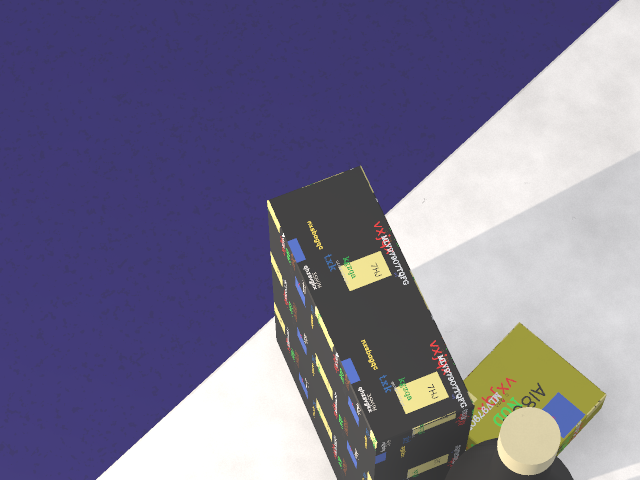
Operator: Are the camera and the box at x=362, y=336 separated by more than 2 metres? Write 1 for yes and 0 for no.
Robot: 0
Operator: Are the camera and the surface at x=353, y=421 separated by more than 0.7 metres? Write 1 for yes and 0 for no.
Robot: 1
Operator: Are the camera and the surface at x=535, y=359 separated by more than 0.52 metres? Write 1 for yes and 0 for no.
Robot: 1
